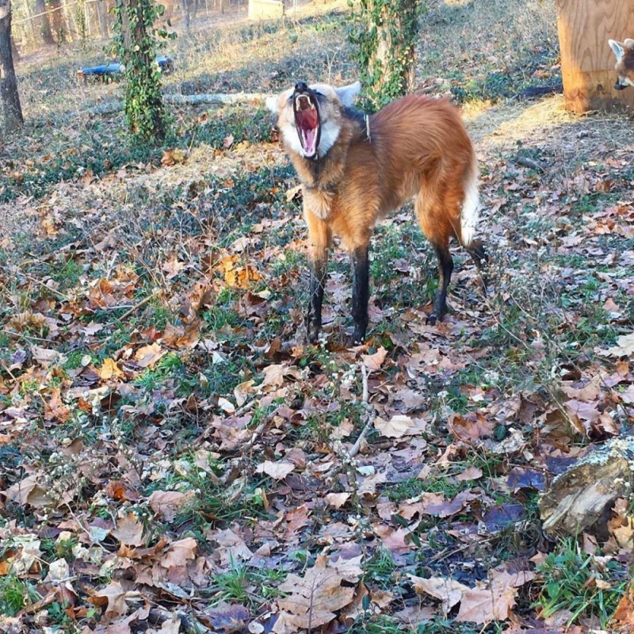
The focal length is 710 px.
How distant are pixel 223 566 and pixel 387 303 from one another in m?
2.49

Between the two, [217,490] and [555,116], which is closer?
[217,490]

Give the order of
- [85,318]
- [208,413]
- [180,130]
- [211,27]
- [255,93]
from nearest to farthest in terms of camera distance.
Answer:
[208,413] → [85,318] → [180,130] → [255,93] → [211,27]

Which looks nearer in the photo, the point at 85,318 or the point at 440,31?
the point at 85,318

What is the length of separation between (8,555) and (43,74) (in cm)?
1994

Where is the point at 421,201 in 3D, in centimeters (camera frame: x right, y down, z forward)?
(67, -75, 460)

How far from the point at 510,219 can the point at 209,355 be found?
8.94ft

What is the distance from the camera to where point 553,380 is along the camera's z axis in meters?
2.88

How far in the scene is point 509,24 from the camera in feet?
44.8

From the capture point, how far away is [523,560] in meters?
2.25

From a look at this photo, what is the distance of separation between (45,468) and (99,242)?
3.69 meters

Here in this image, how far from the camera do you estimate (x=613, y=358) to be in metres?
3.45

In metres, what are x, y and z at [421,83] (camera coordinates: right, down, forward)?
(1.65, -3.69, 11.26)

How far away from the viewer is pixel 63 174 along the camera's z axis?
29.7ft

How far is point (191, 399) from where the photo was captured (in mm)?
3746

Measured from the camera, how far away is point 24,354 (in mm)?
4535

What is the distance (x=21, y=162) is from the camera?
10109 mm

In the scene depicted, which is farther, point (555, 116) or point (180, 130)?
point (180, 130)

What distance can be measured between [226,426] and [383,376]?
90 centimetres

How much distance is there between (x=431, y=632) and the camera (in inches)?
82.7

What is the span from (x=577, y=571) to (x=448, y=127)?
3.19m

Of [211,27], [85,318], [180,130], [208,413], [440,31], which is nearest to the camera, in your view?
[208,413]

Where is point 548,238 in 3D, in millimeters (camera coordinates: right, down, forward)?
(1688, -574, 5180)
